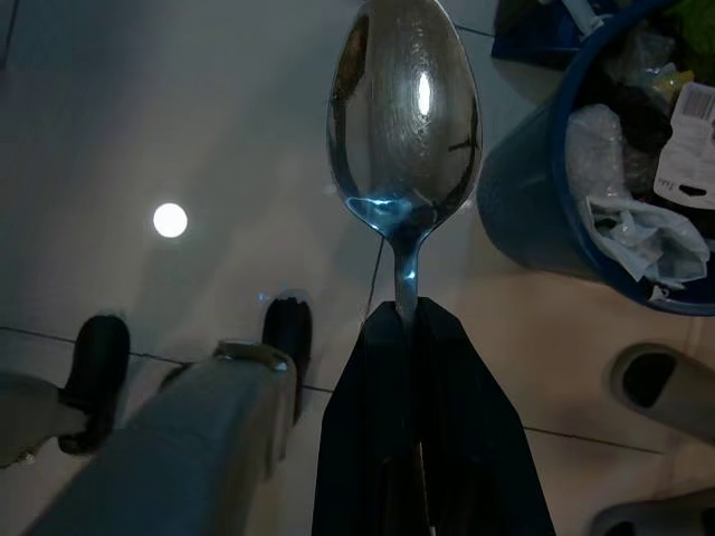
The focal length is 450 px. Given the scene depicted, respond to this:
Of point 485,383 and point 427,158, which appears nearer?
point 485,383

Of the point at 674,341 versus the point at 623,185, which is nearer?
the point at 623,185

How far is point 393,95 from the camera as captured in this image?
0.374 feet

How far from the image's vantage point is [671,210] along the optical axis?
453 mm

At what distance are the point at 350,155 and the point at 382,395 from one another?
0.230ft

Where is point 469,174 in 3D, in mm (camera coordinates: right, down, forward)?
(29, -24, 121)

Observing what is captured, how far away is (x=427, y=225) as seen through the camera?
120 millimetres

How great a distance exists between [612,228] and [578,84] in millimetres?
137

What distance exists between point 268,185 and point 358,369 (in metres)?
0.599

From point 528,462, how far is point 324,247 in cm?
60.2

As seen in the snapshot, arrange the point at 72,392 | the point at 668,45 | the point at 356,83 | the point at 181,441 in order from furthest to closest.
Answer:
the point at 72,392 > the point at 668,45 > the point at 181,441 > the point at 356,83

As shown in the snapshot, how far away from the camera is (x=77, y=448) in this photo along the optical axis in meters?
0.618

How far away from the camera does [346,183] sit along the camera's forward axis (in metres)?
0.125

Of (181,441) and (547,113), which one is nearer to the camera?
(181,441)

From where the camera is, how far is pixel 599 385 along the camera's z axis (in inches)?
28.68

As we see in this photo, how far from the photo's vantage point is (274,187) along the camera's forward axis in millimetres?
653

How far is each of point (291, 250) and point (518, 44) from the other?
17.37 inches

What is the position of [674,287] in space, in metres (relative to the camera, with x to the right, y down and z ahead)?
(0.304, 0.023, 0.441)

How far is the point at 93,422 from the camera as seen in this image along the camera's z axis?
615 millimetres

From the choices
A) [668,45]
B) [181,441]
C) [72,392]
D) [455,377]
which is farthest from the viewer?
[72,392]

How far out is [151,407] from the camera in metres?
0.216

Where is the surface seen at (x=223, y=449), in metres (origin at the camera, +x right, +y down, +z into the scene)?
(-0.058, 0.079, 0.192)

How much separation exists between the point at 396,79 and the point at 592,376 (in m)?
0.745
